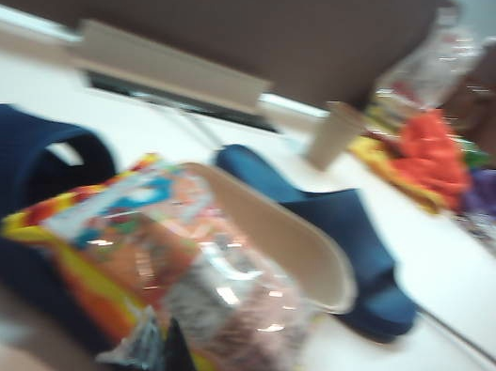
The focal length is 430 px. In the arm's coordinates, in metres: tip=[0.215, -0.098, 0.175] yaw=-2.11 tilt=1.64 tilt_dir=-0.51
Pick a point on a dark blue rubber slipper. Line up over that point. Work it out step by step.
Dark blue rubber slipper: pixel (384, 312)
Spot straight below the gripper: below the image
Offset right in the image ≈ 0.250 m
Offset up in the image ≈ 0.233 m
Image right, in the arm's axes = (cos(yaw), sin(yaw)) = (cos(-2.11), sin(-2.11)) = (-0.513, -0.858)
Image up, in the arm's axes = (-sin(yaw), cos(yaw)) = (0.858, -0.513)
Move = offset right × image right + offset up × image up = 0.250 × (-0.513, -0.858) + 0.233 × (0.858, -0.513) = (0.072, -0.334) m
Goal = tip + move = (0.215, -0.098) + (0.072, -0.334) = (0.287, -0.432) m
Distance to move = √(0.072² + (-0.334)²) = 0.342 m
Already lined up (within 0.02 m)? 0.342 ≥ 0.02, so no
